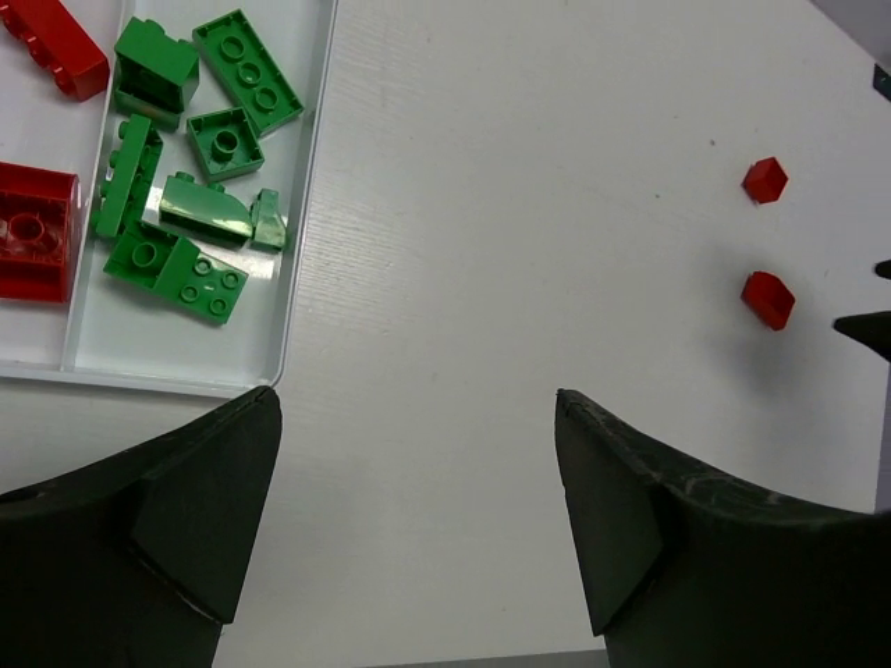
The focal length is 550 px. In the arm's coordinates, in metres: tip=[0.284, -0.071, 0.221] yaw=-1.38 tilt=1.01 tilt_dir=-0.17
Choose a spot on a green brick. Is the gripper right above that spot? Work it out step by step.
Green brick: pixel (227, 41)
Where the gripper would land: (260, 376)
Gap right in the image ≈ -0.024 m
Gap up in the image ≈ 0.195 m
Image right, in the arm's axes = (cos(yaw), sin(yaw)) = (cos(-1.38), sin(-1.38)) = (0.190, -0.982)
Image up, in the arm's axes = (-sin(yaw), cos(yaw)) = (0.982, 0.190)
Move = gap right × image right + gap up × image up = -0.024 × (0.190, -0.982) + 0.195 × (0.982, 0.190) = (0.187, 0.061) m
Target = tip + move = (0.284, -0.071) + (0.187, 0.061) = (0.471, -0.010) m
Length of the move = √(0.187² + 0.061²) = 0.197 m
Lined up (within 0.02 m)? 0.197 ≥ 0.02, so no
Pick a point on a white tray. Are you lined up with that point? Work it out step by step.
White tray: pixel (116, 337)
Where the gripper would land: (260, 376)
Gap right in the image ≈ -0.077 m
Gap up in the image ≈ 0.022 m
Image right, in the arm's axes = (cos(yaw), sin(yaw)) = (cos(-1.38), sin(-1.38)) = (0.190, -0.982)
Image up, in the arm's axes = (-sin(yaw), cos(yaw)) = (0.982, 0.190)
Move = gap right × image right + gap up × image up = -0.077 × (0.190, -0.982) + 0.022 × (0.982, 0.190) = (0.007, 0.080) m
Target = tip + move = (0.284, -0.071) + (0.007, 0.080) = (0.291, 0.009) m
Length of the move = √(0.007² + 0.080²) = 0.080 m
Lined up (within 0.02 m)? 0.080 ≥ 0.02, so no
